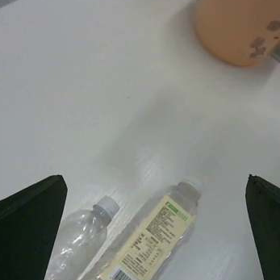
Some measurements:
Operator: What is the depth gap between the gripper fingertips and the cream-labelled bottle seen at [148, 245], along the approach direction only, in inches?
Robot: It's 3 inches.
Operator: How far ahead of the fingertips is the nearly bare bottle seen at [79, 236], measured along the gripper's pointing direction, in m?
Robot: About 0.11 meters, forward only.
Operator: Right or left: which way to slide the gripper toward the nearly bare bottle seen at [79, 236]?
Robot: It's left for the nearly bare bottle seen at [79, 236].
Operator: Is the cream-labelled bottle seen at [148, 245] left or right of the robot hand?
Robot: I'd say left.
